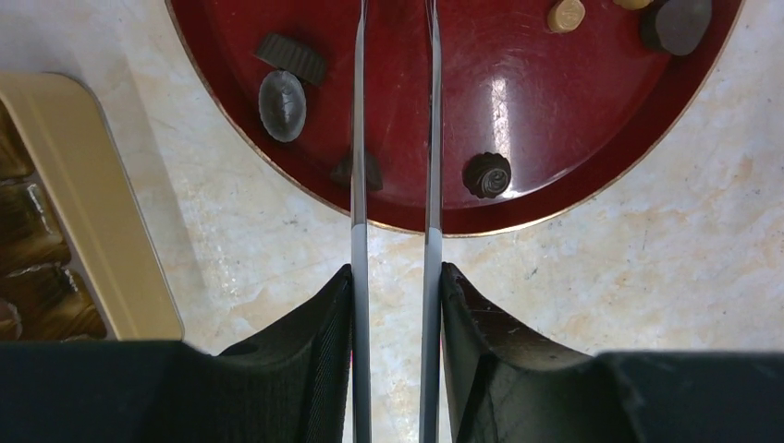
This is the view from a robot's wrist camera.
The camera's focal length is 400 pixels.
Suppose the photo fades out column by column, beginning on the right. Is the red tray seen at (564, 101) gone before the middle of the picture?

yes

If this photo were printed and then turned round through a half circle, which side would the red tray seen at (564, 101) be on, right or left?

left

